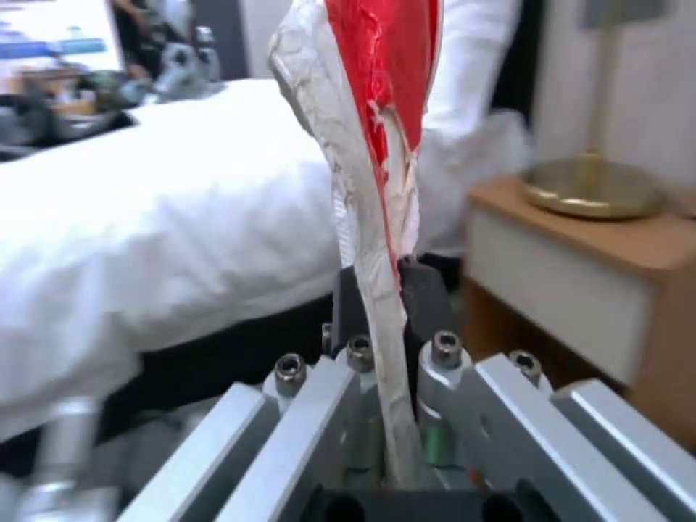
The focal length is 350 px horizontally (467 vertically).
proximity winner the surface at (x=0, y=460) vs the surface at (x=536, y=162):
The surface at (x=0, y=460).
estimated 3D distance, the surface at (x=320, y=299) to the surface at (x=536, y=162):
28.0 inches.
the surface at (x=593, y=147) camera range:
27.1 inches.
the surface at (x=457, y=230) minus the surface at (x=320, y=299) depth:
5.5 inches.
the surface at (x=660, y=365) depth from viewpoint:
22.9 inches.
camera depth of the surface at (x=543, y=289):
26.6 inches.
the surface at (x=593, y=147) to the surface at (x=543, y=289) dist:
9.2 inches.
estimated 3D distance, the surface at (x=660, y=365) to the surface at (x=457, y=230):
17.6 inches.
